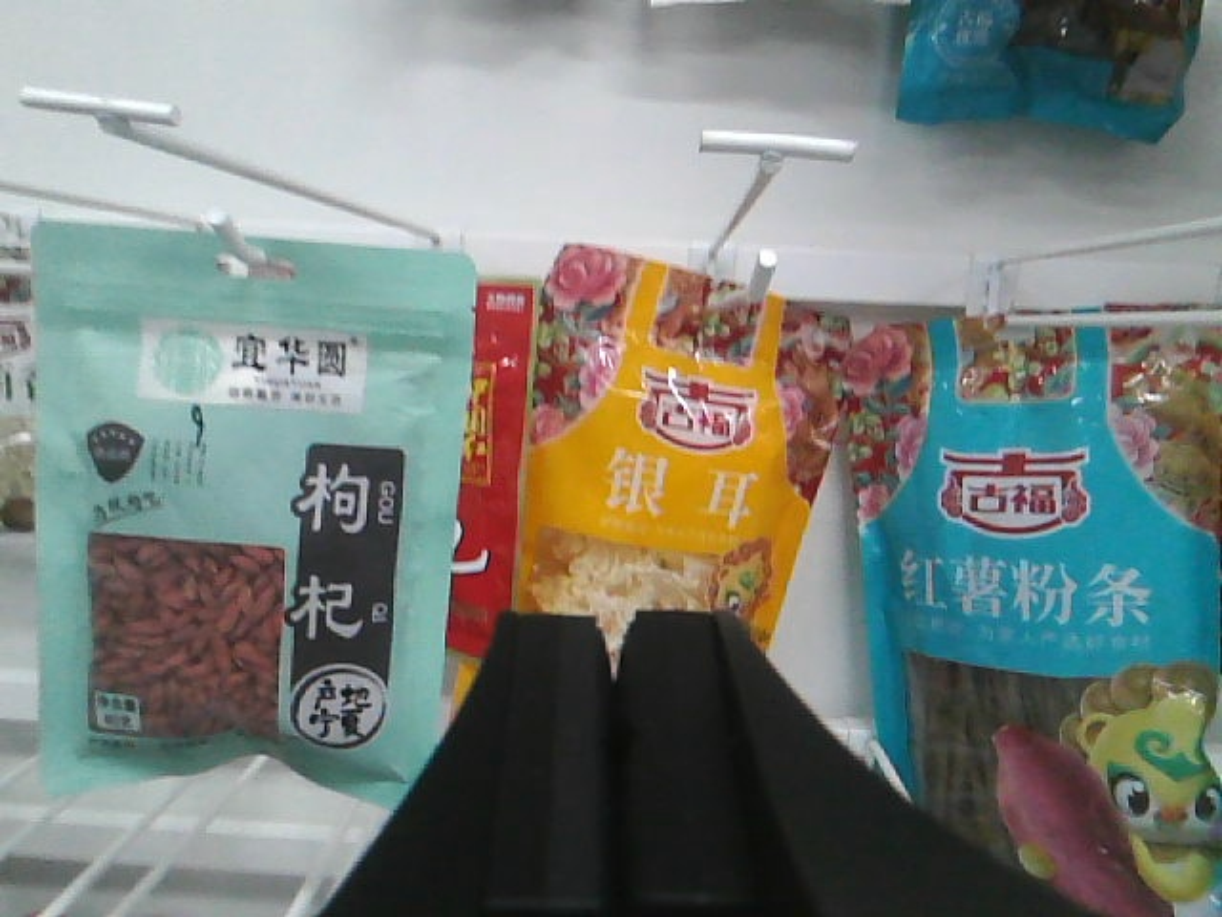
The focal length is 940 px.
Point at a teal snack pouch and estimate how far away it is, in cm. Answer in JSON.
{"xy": [252, 438], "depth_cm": 30.2}
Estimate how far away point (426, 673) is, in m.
0.318
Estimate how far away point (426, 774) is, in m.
0.083
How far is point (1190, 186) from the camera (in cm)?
54.3
